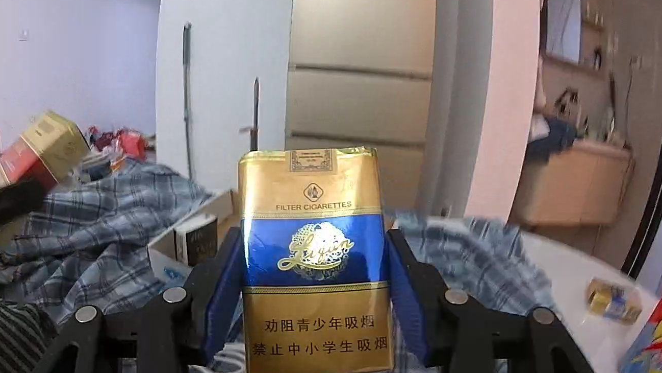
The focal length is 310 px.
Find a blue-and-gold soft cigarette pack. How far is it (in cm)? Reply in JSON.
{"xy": [316, 286], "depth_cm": 10.1}
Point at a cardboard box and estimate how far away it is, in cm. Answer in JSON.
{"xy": [50, 148], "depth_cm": 12.7}
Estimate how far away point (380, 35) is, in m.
1.02
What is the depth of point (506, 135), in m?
1.11
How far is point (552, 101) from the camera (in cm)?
138.8
